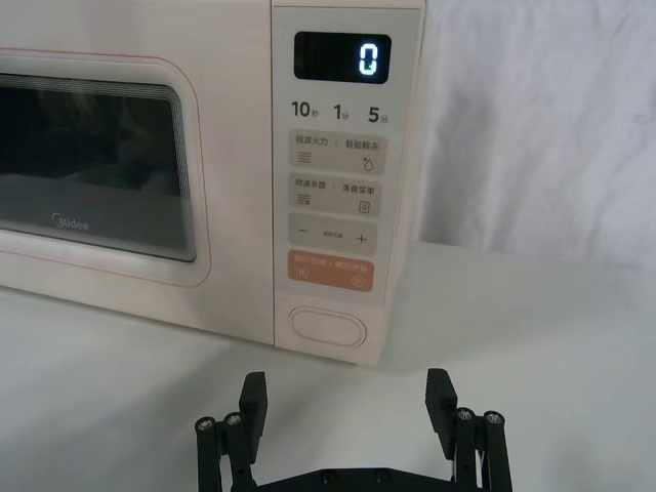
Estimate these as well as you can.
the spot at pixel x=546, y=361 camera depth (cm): 33.3
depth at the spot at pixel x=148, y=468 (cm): 23.0
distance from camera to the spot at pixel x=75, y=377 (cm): 28.7
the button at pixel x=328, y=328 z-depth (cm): 29.1
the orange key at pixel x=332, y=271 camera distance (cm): 27.0
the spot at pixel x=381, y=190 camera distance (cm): 23.9
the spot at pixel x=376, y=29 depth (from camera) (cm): 20.4
